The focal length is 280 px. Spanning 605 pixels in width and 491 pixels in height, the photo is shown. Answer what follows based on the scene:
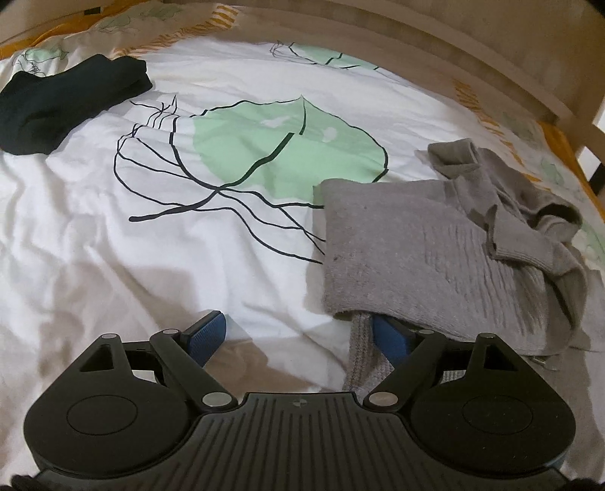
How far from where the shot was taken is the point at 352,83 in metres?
0.414

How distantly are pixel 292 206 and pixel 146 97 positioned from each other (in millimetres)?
287

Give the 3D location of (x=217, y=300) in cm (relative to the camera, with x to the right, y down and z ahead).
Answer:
(-4.5, 2.6, 15.0)

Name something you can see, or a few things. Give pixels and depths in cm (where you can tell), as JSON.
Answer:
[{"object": "bed cover", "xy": [114, 227], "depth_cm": 16.6}, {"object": "dark garment", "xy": [64, 106]}, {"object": "grey sweater", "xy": [435, 257], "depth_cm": 16.3}]

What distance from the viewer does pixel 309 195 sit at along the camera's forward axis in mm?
226

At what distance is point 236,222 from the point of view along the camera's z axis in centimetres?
18.8

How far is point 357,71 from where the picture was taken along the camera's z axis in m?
0.492

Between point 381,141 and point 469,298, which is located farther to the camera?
point 381,141

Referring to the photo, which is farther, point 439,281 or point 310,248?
point 310,248

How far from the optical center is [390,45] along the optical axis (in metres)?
0.726

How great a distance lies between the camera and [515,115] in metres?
0.688

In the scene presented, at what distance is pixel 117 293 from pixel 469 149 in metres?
0.342

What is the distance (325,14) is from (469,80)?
0.564 metres

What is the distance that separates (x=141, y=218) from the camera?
17.5 centimetres

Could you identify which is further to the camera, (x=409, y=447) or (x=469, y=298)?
(x=469, y=298)

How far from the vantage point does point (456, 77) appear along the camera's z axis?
28.47 inches

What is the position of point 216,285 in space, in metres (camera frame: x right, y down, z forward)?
(-0.047, 0.019, 0.155)

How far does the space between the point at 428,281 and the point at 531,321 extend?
9.8 centimetres
